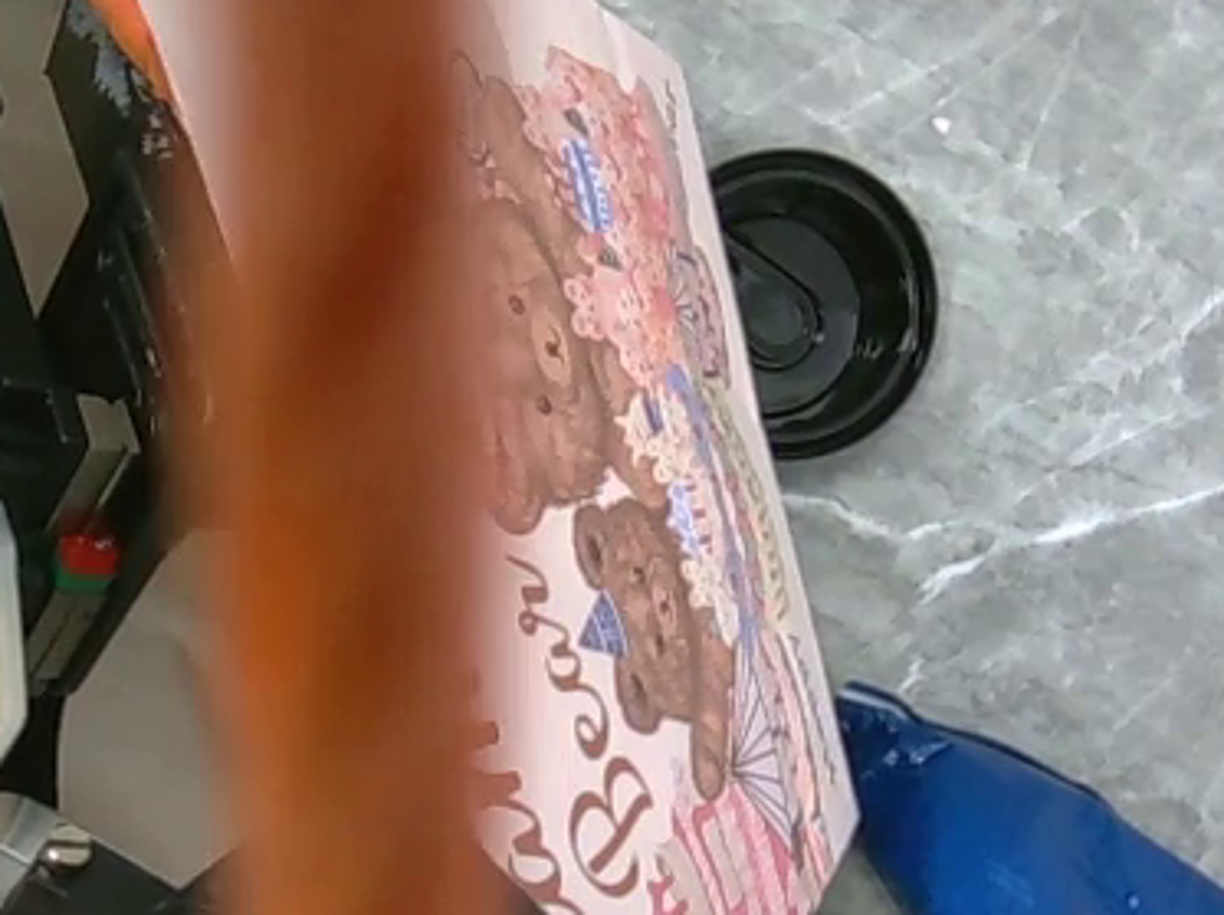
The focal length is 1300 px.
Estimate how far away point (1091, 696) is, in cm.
40.0
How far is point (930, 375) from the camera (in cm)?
39.7
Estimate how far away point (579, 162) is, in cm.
26.6
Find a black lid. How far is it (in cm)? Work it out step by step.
Position in the image: (822, 250)
Opposite edges: (805, 152), (867, 431)
Span in the image = √((867 - 805)² + (431 - 152)²) = 286 px
True span ≈ 8.4 cm
Distance from the camera = focal length × true span / span in the image = 1300 × 8.4 / 286 = 38.2 cm
